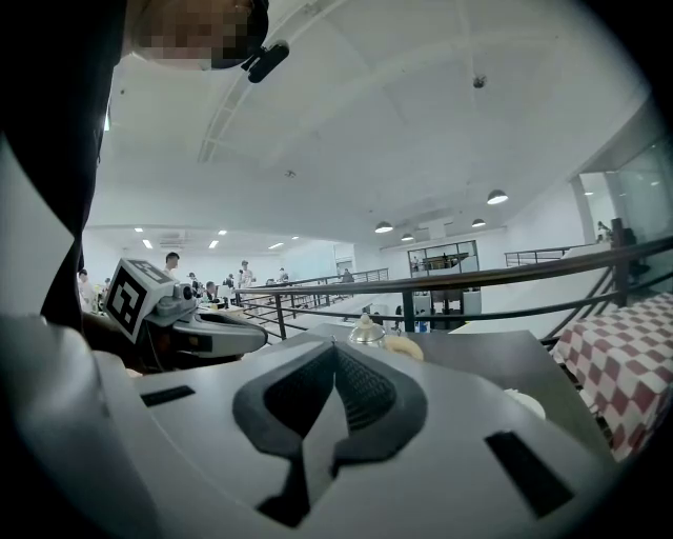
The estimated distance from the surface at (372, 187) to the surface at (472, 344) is 454 cm.
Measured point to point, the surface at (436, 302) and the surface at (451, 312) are 104 cm apart.
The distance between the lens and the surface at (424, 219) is 590 cm.
